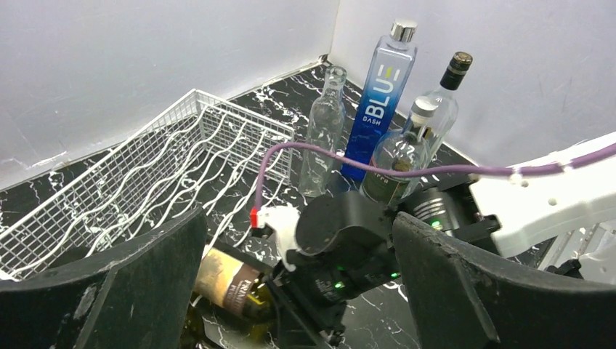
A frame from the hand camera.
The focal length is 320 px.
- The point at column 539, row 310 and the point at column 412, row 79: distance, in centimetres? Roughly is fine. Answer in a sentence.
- I get 83 cm.
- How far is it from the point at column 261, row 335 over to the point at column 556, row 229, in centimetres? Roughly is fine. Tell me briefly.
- Just about 37 cm.
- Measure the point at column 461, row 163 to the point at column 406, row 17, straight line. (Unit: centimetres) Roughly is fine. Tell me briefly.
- Roughly 37 cm in a straight line.
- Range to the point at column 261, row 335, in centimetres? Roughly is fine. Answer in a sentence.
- It's roughly 44 cm from the lens.
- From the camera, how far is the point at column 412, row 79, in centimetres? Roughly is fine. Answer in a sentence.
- It's roughly 80 cm from the lens.
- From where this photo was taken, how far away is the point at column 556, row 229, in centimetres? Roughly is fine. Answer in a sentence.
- It's roughly 24 cm from the lens.
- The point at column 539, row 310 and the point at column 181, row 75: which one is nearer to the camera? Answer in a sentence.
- The point at column 539, row 310 is closer to the camera.
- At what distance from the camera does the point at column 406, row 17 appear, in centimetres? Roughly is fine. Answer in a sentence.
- Its depth is about 74 cm.
